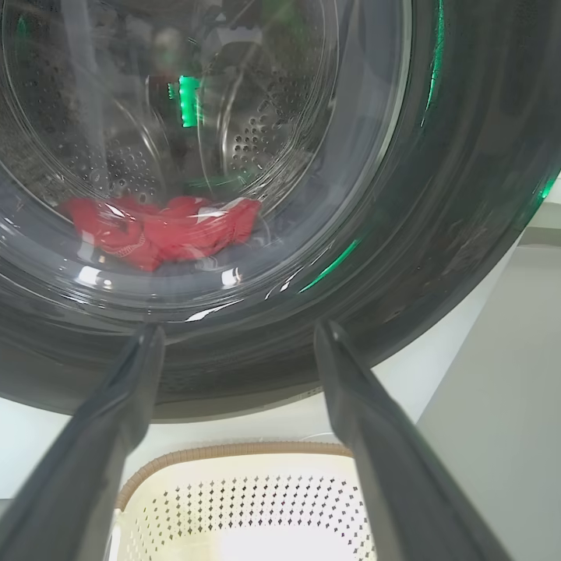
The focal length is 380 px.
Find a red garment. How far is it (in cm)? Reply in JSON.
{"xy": [181, 232], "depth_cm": 32.0}
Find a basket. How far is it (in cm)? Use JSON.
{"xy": [240, 501], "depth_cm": 41.8}
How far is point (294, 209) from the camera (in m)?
0.300
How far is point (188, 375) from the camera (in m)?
0.294
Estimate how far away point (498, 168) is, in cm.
21.8
